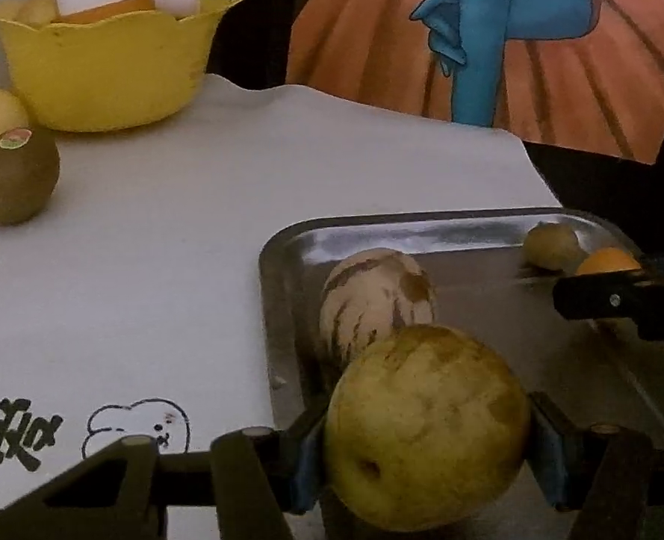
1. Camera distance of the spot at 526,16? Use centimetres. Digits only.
67.2
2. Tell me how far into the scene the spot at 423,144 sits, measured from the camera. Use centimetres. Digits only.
45.7
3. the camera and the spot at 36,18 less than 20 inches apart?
yes
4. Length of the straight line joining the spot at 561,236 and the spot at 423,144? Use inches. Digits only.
8.2
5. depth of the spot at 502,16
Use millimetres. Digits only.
674
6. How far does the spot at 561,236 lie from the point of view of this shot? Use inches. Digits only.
10.8
